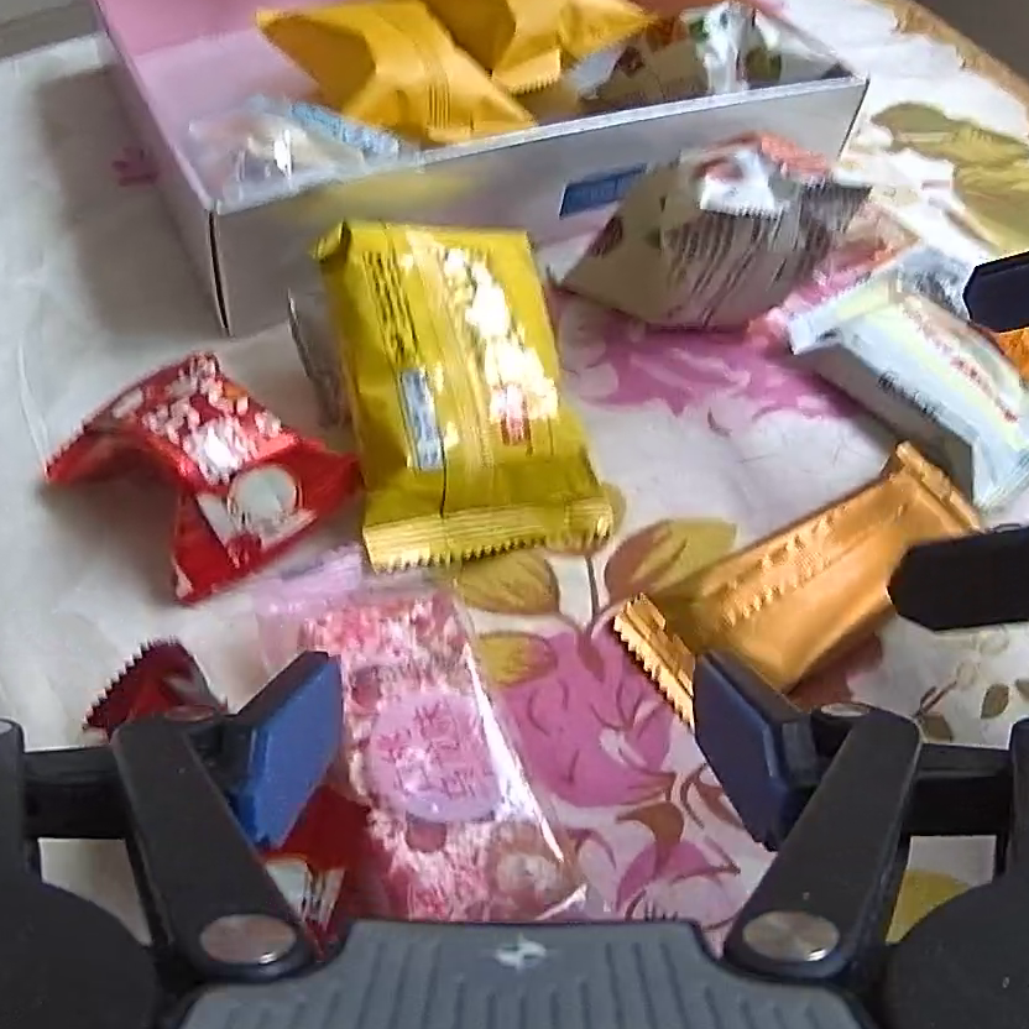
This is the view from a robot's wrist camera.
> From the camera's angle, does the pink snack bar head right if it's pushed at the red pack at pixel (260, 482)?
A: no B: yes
A
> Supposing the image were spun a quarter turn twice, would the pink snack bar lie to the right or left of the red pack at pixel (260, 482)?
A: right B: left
B
